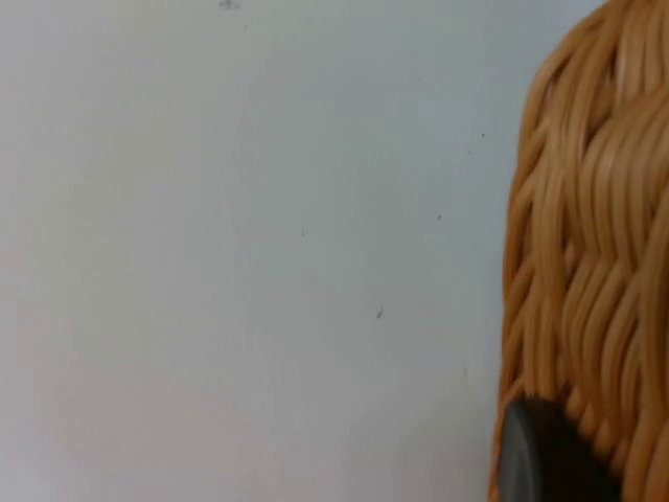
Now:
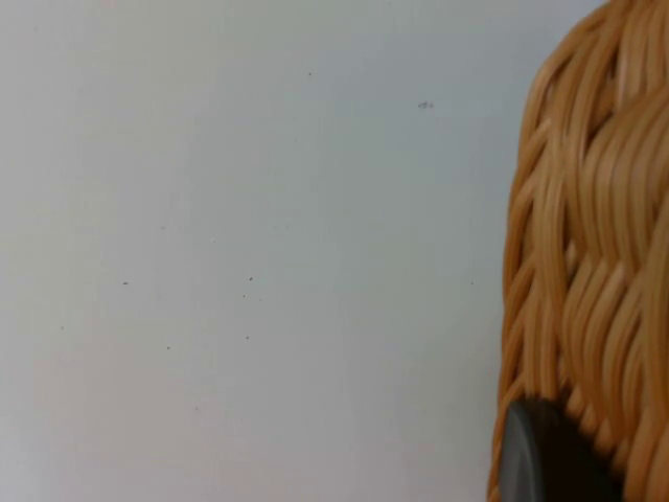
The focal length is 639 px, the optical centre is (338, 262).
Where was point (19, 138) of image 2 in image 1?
out of view
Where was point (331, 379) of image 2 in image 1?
[94, 358]
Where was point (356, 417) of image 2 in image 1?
[133, 412]
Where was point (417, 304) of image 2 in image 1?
[222, 263]
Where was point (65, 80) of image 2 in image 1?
out of view
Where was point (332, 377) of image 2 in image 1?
[95, 356]
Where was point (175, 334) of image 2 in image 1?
out of view
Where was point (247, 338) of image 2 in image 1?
out of view
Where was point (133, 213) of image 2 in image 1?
out of view
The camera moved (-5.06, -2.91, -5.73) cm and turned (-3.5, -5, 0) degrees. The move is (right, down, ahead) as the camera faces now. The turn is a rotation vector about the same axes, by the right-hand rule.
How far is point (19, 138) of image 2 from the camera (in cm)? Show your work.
Same point in image 1: out of view, so can't triangulate
Estimated depth ≈ 20.1 cm
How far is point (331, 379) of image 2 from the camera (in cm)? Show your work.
Same point in image 1: (94, 358)
Lens distortion: small
Corrected for the turn = (94, 358) rotated by (3.5, 5, 0) degrees = (157, 316)
Parallax in x = 157 − 331 = -174 px
Pixels from centre = 157 − 338 = -181 px
Depth = (focal length × move right − pixels from centre × move ahead) ÷ parallax = (639 × (-5.06) − (-181) × (-5.73)) ÷ (-174) = (-3233.34 − 1037.13) ÷ (-174) = -4270.47 ÷ (-174) = 24.5 cm
